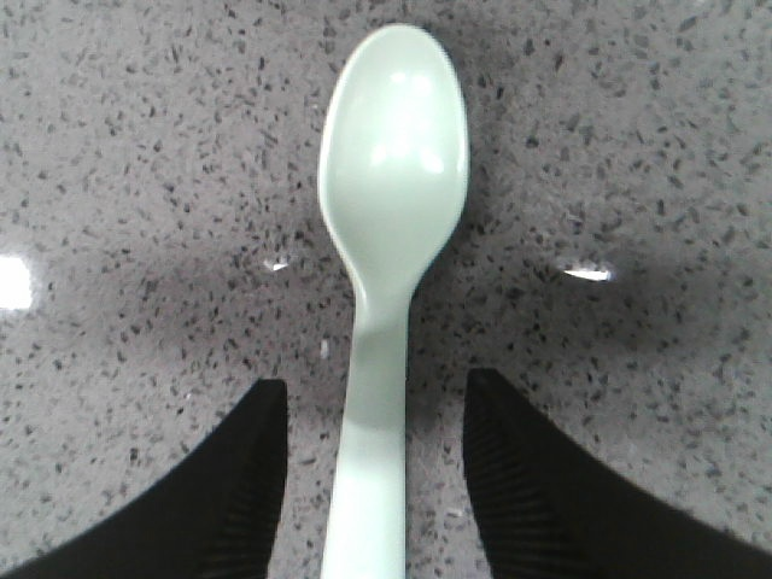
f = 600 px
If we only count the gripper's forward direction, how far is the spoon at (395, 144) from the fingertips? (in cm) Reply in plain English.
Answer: That'd be 3 cm.
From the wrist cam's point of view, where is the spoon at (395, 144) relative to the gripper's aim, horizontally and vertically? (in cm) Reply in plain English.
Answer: 1 cm to the right and 5 cm up should do it.
